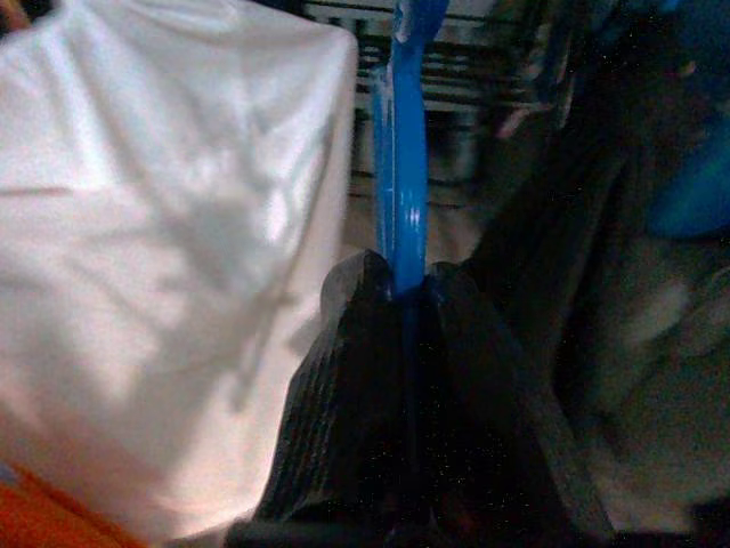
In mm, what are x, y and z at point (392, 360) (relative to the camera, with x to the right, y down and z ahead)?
(4, 13, 67)

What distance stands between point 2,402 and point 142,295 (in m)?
0.127

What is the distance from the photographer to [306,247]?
0.428 meters

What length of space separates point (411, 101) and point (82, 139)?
0.262 metres

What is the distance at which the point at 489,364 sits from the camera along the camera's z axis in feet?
0.209

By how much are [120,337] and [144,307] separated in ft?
0.103

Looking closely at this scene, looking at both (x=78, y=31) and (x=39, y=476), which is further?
(x=39, y=476)

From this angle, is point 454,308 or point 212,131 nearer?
point 454,308

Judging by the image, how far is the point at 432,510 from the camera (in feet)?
0.212

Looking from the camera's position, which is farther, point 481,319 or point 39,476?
point 39,476

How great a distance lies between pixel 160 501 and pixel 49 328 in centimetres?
25.0

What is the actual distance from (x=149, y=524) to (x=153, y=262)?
319 mm

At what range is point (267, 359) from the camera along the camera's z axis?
462 millimetres

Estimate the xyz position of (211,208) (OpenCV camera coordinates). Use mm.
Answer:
(-118, -46, 353)

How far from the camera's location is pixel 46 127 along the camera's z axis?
0.865 feet

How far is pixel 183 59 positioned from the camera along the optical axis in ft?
0.981

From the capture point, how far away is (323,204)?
1.401 feet

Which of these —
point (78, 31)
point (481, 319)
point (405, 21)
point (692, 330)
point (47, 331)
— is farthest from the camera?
point (692, 330)

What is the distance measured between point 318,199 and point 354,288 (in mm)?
346

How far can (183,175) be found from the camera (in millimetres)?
331

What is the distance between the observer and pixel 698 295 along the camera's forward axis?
556 millimetres

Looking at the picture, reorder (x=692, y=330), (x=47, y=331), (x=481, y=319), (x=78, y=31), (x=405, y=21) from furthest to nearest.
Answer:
(x=692, y=330)
(x=47, y=331)
(x=78, y=31)
(x=405, y=21)
(x=481, y=319)

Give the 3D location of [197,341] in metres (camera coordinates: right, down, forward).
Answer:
(-0.142, 0.062, 0.390)
